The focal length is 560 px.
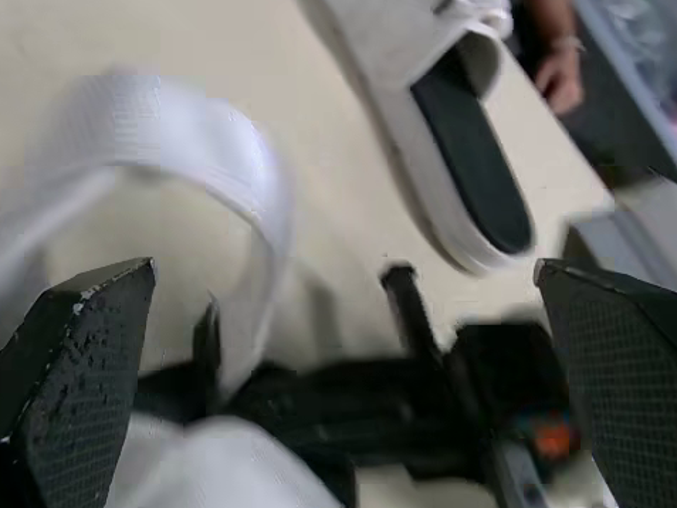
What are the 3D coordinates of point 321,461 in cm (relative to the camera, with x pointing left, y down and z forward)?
(0.5, 5.6, 15.3)

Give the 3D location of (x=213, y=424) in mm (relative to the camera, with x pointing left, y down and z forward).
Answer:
(29, 40, 129)

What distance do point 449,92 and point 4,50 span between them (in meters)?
0.256

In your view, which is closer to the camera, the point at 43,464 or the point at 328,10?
the point at 43,464

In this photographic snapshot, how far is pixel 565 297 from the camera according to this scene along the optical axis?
98 millimetres

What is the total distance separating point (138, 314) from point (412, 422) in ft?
0.338

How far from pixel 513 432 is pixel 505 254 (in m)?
0.166

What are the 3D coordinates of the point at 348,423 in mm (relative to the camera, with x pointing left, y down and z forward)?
(-3, 47, 159)

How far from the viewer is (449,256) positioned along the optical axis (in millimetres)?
331

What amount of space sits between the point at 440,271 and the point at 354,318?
0.085 m

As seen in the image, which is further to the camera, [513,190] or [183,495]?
[513,190]

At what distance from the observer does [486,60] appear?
1.208 ft

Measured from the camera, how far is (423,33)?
32.3 centimetres

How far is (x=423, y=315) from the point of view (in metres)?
0.212

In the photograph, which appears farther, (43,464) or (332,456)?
(332,456)

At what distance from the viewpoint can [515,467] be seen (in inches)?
6.52

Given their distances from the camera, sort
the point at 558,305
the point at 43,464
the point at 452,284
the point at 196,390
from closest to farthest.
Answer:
1. the point at 43,464
2. the point at 558,305
3. the point at 196,390
4. the point at 452,284

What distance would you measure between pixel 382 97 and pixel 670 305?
283mm

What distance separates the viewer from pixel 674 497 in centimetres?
7.1

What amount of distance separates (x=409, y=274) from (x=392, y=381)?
6.2 centimetres

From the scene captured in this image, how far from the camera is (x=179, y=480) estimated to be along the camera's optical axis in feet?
0.360

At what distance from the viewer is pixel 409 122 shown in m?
0.334

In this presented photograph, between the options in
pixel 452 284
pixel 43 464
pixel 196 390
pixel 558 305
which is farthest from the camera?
pixel 452 284
